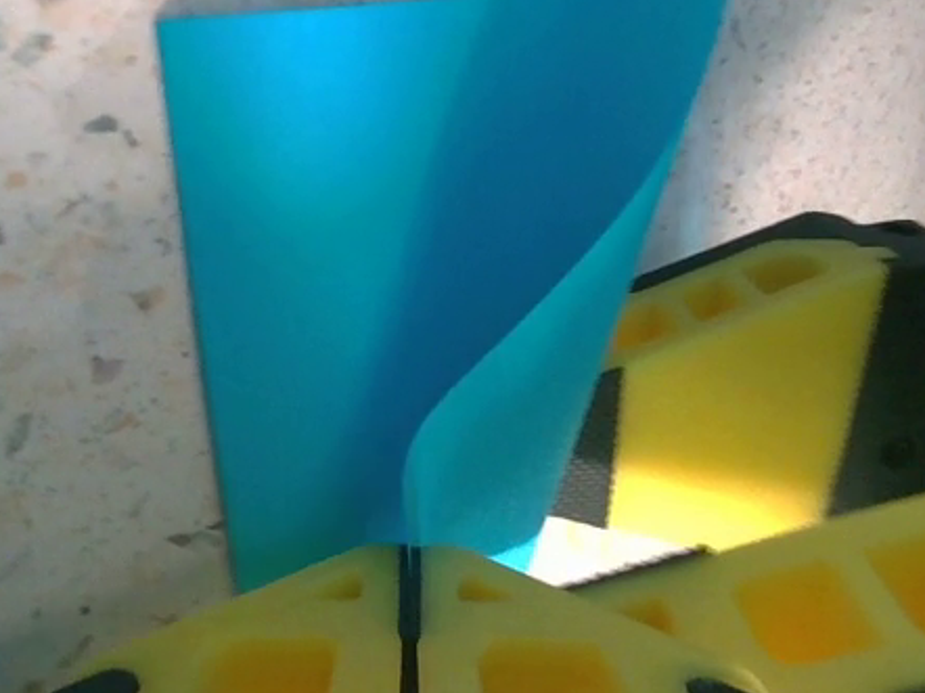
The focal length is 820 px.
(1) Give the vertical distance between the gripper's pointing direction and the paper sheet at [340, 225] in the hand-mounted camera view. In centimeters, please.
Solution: up by 4 centimeters
